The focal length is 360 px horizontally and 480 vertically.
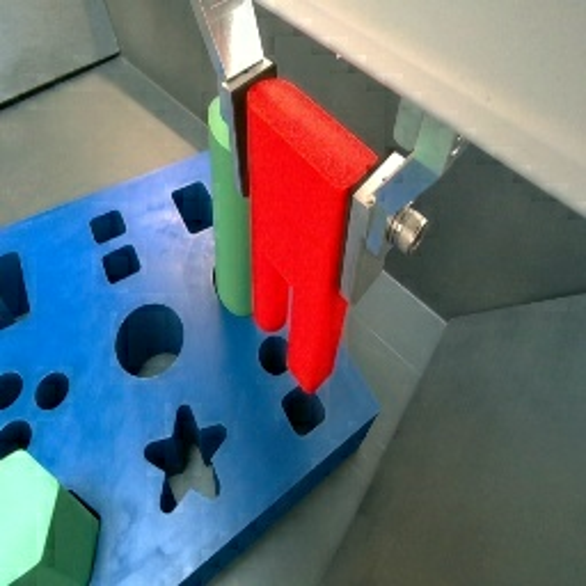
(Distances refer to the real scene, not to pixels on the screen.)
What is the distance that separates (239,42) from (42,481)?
0.146 metres

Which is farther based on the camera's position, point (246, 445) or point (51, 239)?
point (51, 239)

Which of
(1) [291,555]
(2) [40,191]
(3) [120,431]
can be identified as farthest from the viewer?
(2) [40,191]

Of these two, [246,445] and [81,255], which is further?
[81,255]

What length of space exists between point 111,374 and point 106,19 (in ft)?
1.378

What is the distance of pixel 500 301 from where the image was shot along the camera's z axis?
29.3 cm

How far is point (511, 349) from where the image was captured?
25.4 centimetres

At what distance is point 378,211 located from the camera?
0.325ft

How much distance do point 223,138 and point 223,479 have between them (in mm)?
136

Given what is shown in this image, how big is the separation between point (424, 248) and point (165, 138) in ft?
0.973

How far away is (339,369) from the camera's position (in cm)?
23.5

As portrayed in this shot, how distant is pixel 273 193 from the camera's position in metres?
0.129

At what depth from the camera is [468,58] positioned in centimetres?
6.7

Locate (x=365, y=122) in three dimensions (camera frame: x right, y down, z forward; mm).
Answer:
(69, -112, 311)

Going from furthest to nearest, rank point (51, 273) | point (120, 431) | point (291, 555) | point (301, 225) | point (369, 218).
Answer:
1. point (51, 273)
2. point (291, 555)
3. point (120, 431)
4. point (301, 225)
5. point (369, 218)

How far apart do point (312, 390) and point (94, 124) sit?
0.378m

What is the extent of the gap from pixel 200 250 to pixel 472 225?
216 millimetres

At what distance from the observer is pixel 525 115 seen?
0.210ft

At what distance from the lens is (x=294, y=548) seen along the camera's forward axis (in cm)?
22.8

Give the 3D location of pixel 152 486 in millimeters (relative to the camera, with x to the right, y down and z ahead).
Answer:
(-72, 78, 190)

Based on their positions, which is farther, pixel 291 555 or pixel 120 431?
pixel 291 555

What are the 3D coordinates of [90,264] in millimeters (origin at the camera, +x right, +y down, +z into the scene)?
(-141, -15, 255)

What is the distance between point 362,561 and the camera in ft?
0.682
